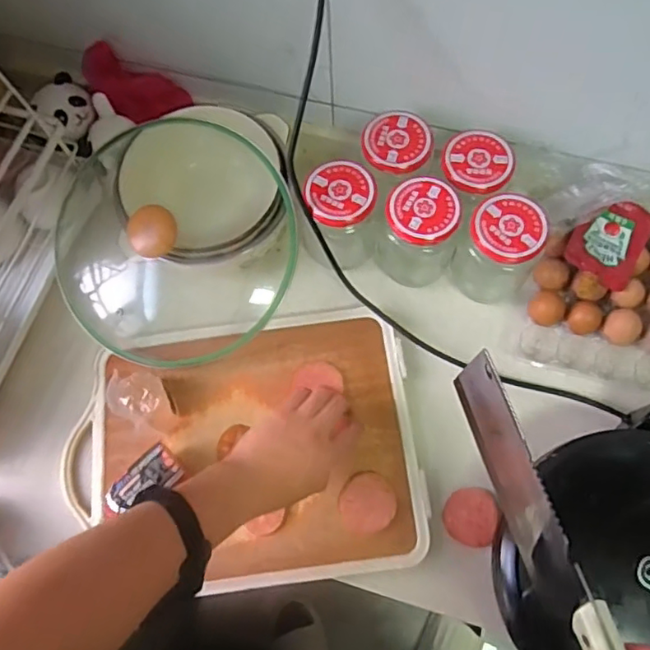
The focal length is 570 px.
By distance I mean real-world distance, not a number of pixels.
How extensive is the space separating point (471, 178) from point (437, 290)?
156 millimetres

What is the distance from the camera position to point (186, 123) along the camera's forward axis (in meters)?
0.74

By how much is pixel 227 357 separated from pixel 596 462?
0.43 meters

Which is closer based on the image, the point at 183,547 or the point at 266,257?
the point at 183,547

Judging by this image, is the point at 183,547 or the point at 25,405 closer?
the point at 183,547

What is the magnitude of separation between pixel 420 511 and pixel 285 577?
166mm

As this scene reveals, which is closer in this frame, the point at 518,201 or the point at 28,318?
the point at 518,201

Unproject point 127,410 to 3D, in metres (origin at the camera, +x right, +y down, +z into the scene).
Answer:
(-0.223, 0.097, 0.646)

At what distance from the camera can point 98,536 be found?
39.0 centimetres

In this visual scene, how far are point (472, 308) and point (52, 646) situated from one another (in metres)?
0.59

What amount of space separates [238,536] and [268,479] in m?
0.16

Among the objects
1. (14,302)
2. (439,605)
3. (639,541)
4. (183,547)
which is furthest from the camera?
(14,302)

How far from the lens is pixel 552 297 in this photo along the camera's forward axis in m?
0.69

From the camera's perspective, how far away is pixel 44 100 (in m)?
0.77

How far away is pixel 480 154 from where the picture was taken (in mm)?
670

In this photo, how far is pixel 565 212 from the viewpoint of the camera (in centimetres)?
69.2

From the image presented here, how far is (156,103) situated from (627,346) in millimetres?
680

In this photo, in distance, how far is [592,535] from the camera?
0.55m

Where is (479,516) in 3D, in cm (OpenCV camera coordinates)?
(17.4, 21.6, 64.2)

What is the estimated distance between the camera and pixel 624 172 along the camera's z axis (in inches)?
25.75

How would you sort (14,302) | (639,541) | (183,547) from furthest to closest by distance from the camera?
1. (14,302)
2. (639,541)
3. (183,547)

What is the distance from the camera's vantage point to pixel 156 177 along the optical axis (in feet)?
2.42

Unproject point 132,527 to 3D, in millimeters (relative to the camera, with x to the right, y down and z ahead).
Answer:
(-138, 145, 408)
